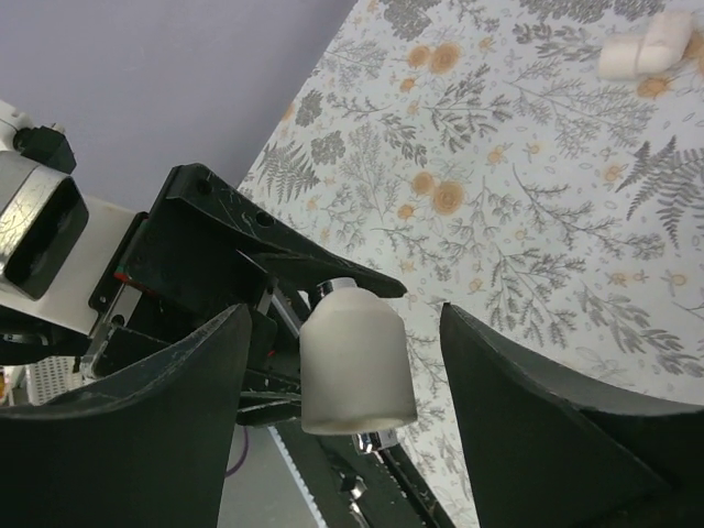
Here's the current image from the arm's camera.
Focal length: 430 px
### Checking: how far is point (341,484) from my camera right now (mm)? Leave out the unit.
504

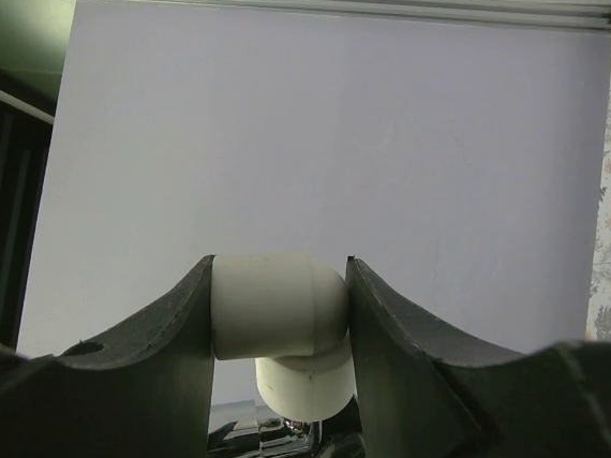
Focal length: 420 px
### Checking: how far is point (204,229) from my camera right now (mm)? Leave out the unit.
729

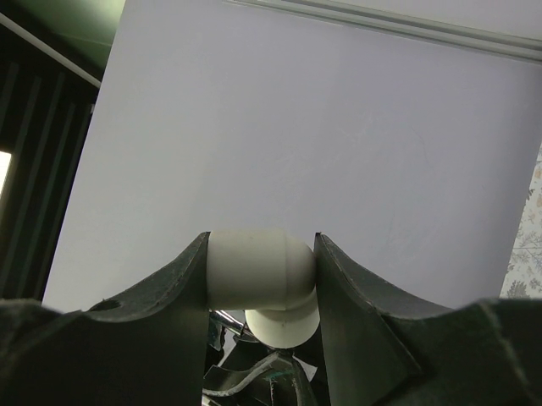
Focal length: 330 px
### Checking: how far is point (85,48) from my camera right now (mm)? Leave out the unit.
2122

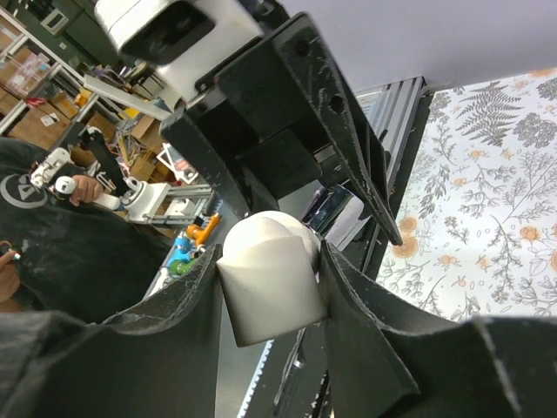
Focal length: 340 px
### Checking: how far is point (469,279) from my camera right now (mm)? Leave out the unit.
454

